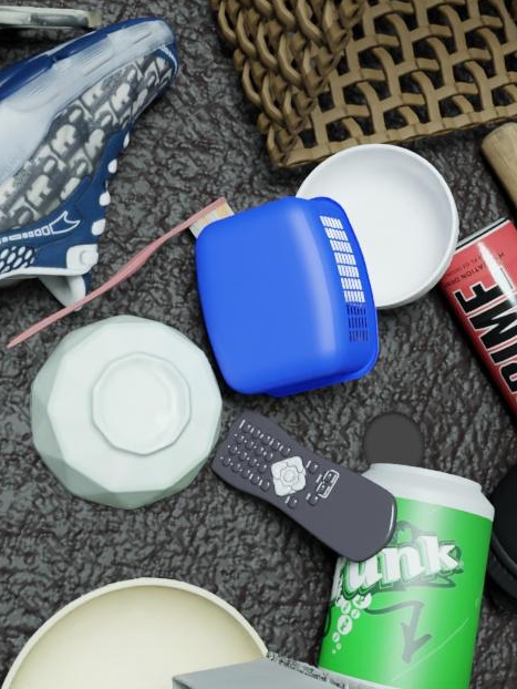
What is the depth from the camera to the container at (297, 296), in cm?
60.7
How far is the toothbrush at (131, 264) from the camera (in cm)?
59.9
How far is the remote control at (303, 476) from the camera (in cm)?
59.7
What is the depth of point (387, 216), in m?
0.624
